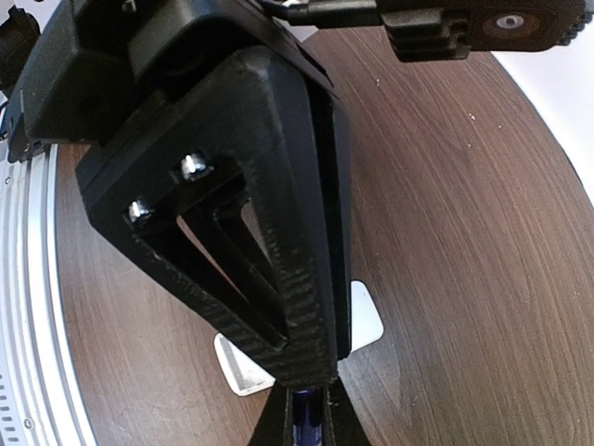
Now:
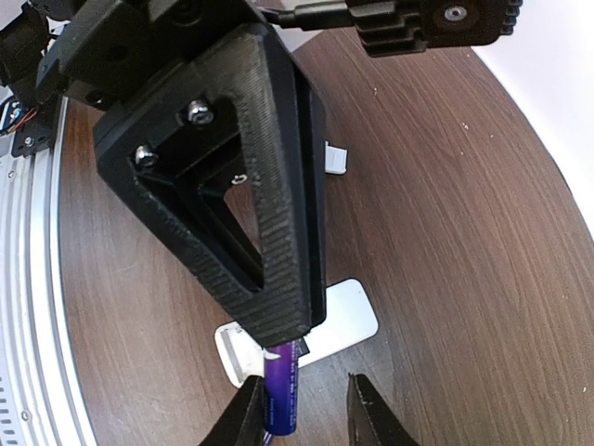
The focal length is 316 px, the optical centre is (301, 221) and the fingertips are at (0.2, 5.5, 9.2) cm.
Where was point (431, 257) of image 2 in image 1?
[438, 255]
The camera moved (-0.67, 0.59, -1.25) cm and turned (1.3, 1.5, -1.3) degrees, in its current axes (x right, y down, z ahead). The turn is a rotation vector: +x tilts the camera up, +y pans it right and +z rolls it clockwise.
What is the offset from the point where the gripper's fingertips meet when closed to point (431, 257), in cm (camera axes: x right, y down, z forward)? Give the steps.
In image 1: (438, 255)
Lens distortion: small
With the camera's turn undone = (438, 255) rotated by (-1.3, -1.5, 1.3) degrees = (428, 265)
Shift in y = 265 - 257 = 8 px, too small to triangulate
Depth by eye ≈ 30.6 cm
Right of the camera ≈ 13.4 cm
Down from the camera ≈ 3.8 cm
Offset = (right, down, depth) - fingertips = (13.4, 3.8, 30.6) - (0.2, 5.5, 9.2) = (13.2, -1.7, 21.4) cm
Between the fingers? no
